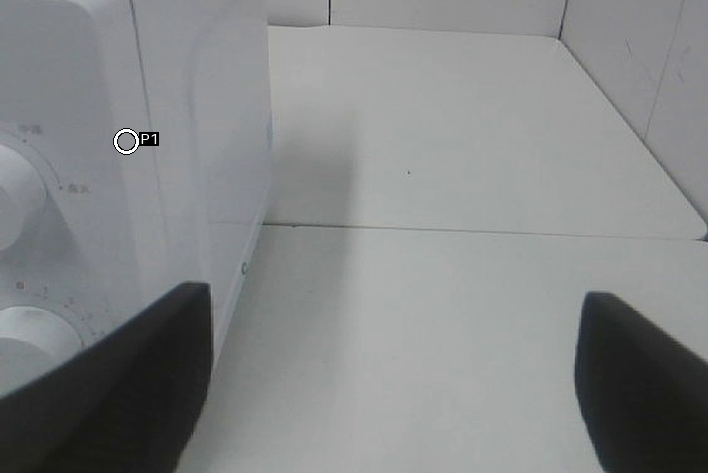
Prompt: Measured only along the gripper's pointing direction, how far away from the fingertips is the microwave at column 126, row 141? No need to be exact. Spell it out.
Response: one hundred fifteen millimetres

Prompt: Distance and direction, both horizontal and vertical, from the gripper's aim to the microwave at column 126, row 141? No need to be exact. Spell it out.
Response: left: ninety-six millimetres, then up: zero millimetres

